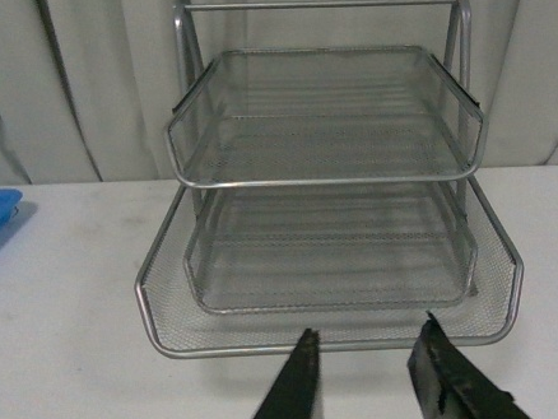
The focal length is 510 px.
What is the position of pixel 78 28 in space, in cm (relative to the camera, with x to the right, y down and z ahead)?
(-24.7, -22.3, 64.1)

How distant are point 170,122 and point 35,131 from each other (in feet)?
1.221

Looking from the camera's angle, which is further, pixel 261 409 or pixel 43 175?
pixel 43 175

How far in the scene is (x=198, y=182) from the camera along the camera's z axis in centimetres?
40.0

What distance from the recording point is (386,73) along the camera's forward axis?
68.0cm

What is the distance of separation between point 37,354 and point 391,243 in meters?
0.396

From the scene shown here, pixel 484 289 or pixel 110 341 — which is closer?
pixel 484 289

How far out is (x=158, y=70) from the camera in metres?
0.658

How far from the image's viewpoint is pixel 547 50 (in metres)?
0.648

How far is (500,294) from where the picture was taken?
33.8 cm

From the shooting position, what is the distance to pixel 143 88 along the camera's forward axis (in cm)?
67.1

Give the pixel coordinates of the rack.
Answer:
[324, 203]

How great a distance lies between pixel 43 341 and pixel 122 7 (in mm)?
395

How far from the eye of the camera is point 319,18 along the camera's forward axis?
0.648 meters

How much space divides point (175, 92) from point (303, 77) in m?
0.171

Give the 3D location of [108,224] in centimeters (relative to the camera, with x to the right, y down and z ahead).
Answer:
(-22.5, 2.1, 68.5)

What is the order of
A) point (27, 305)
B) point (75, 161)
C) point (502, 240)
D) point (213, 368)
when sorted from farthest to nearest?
1. point (75, 161)
2. point (27, 305)
3. point (213, 368)
4. point (502, 240)

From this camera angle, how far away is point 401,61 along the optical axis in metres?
0.671
